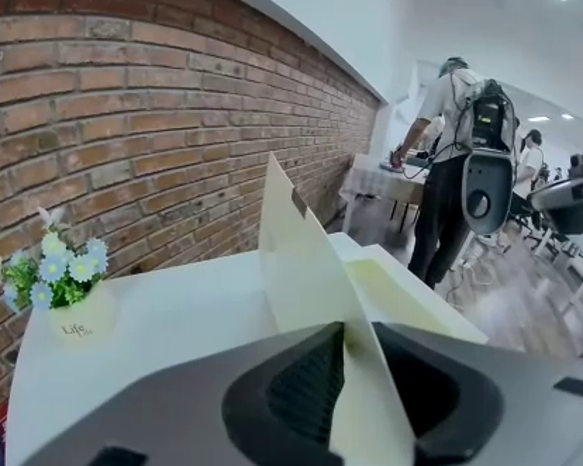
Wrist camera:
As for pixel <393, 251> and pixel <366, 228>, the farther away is pixel <366, 228>.
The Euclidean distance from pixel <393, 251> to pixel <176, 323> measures 192.7 centimeters.
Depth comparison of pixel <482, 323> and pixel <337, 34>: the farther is pixel <482, 323>.
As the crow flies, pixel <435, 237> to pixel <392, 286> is 113.3 centimeters.
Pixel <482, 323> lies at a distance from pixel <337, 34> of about 210.8 centimeters.
